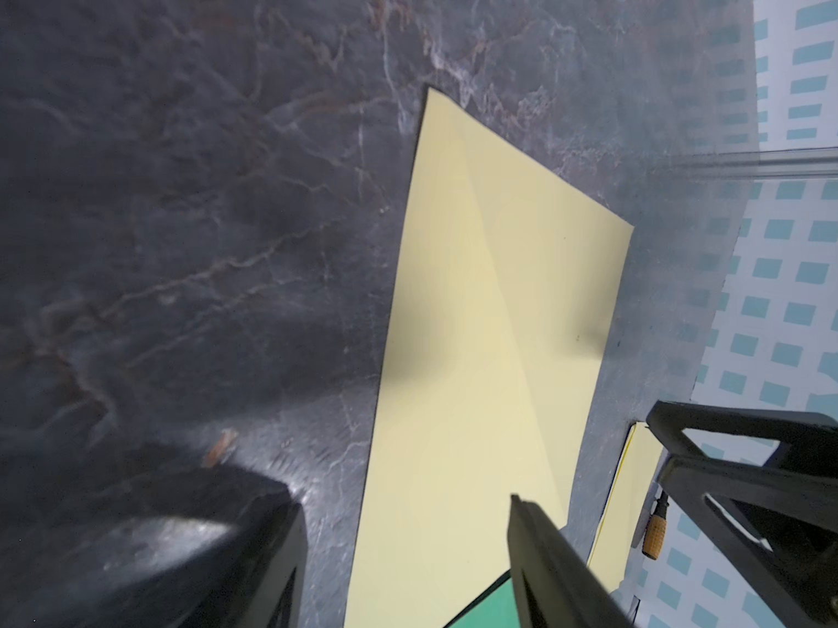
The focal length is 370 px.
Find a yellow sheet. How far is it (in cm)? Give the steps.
Pixel: (514, 251)
Opposite edges: (447, 621), (529, 159)
Apparent span = √((529 − 447)² + (621 − 159)²) = 469 px
True span ≈ 18.6 cm
Distance = focal length × true span ÷ apparent span = 370 × 18.6 ÷ 469 = 14.7 cm
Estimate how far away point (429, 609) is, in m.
0.15
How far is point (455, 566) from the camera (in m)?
0.16
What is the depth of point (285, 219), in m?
0.08
